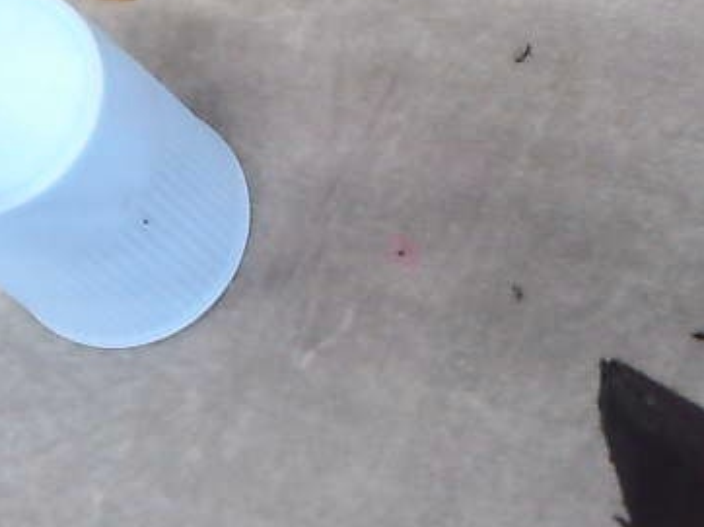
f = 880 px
Input: In this photo, does pixel x=430, y=380 lie less than 0.2 meters from the point the shot was taken from? (yes/no)
Output: no
Input: Depth difference? pixel x=53, y=448 vs. pixel x=70, y=232.
Output: Approximately 0.079 meters.
Input: Let me know the depth of pixel x=271, y=263.
Output: Estimated at 0.282 meters.
Input: Under 0.1 meters from the camera, pixel x=185, y=372? (yes/no)
Output: no
